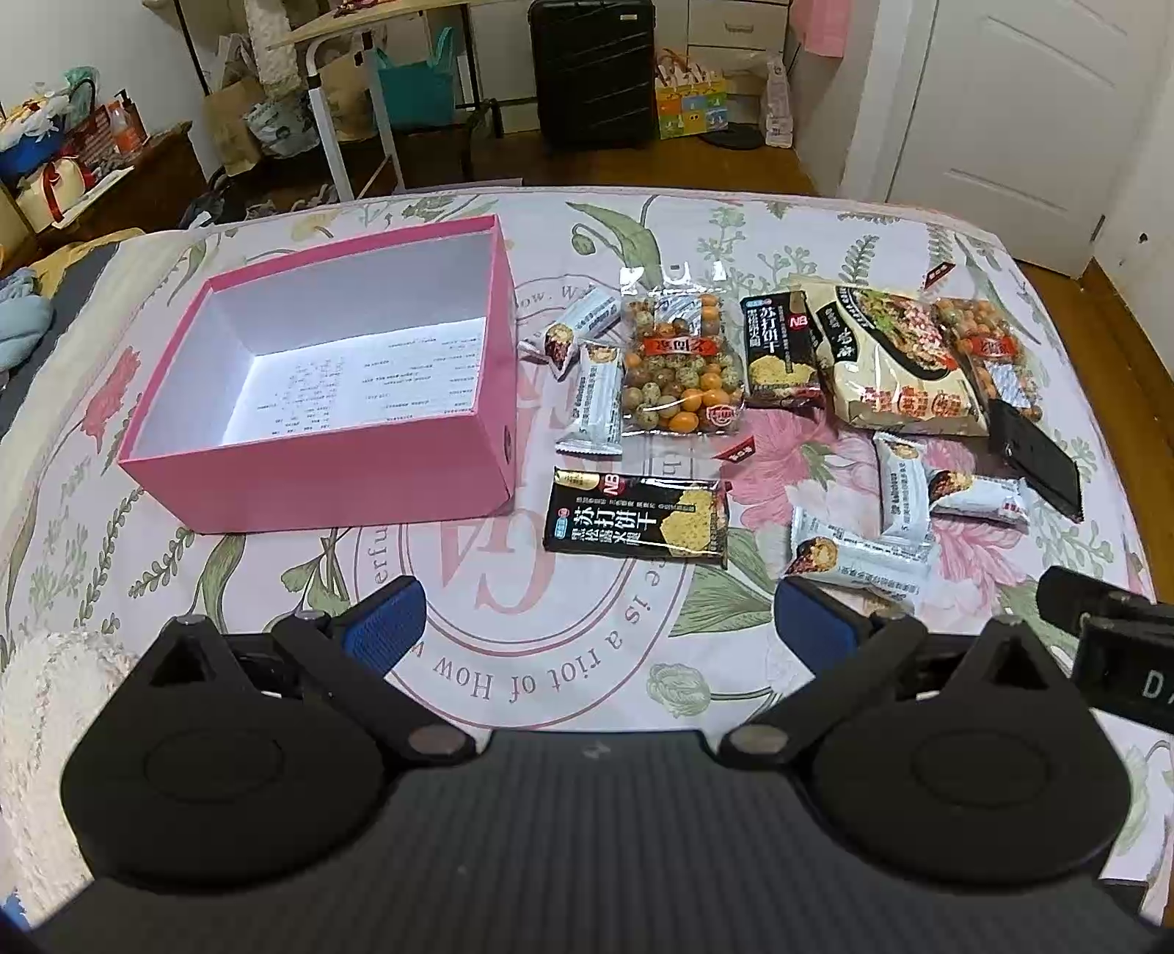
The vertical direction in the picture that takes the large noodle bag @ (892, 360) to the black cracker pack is down.
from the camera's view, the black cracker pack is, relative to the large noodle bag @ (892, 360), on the left.
